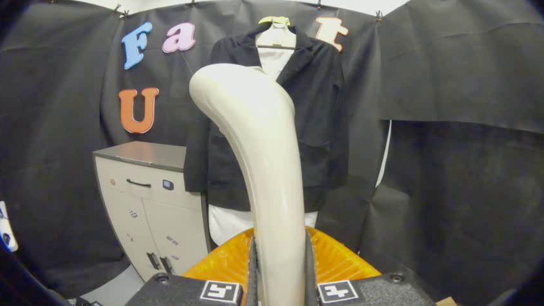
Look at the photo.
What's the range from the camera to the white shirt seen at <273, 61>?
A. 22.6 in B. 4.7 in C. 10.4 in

A. 22.6 in

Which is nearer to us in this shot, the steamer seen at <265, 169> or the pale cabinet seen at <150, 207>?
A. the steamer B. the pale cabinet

A. the steamer

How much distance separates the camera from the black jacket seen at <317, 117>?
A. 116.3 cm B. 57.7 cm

B. 57.7 cm

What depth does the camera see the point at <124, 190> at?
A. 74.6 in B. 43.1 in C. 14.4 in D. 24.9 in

D. 24.9 in

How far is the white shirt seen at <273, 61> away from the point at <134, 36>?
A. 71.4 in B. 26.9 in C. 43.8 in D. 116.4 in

C. 43.8 in

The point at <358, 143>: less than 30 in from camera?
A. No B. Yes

A. No

